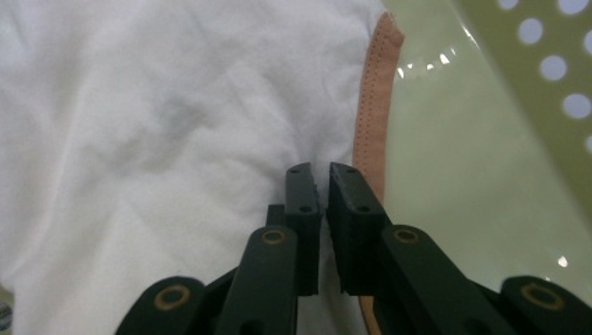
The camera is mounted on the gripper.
**Question:** Distance of the white cloth seen at column 140, row 126 from the lens?
a: 18.4 centimetres
b: 5.2 centimetres
c: 9.8 centimetres
d: 2.8 centimetres
**Answer:** c

**Question:** depth of the surface at column 148, row 41
a: 4.1 centimetres
b: 12.0 centimetres
c: 7.0 centimetres
**Answer:** b

**Question:** Work out how far the pink strip seen at column 370, row 110 is from the white cloth seen at column 140, row 126.
a: 8.2 centimetres
b: 16.7 centimetres
c: 4.1 centimetres
**Answer:** a

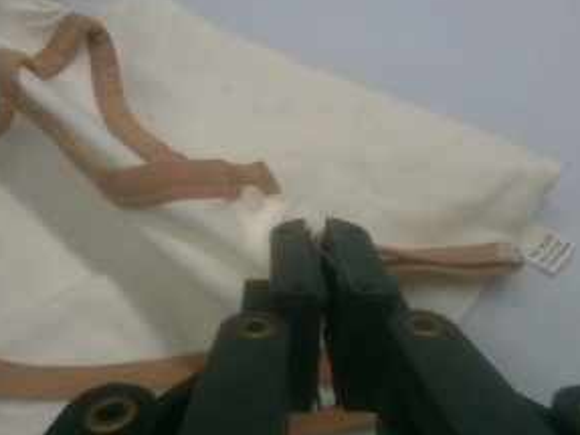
**Question:** Distance of the label seen at column 550, row 249 from the lens?
a: 44.0 centimetres
b: 17.8 centimetres
c: 28.0 centimetres
**Answer:** b

**Question:** depth of the surface at column 120, row 344
a: 15.5 centimetres
b: 71.2 centimetres
c: 152.9 centimetres
d: 33.2 centimetres
**Answer:** a

**Question:** Work out how far the label seen at column 550, row 249 is from the surface at column 421, row 205.
a: 9.4 centimetres
b: 27.8 centimetres
c: 5.4 centimetres
d: 16.2 centimetres
**Answer:** c

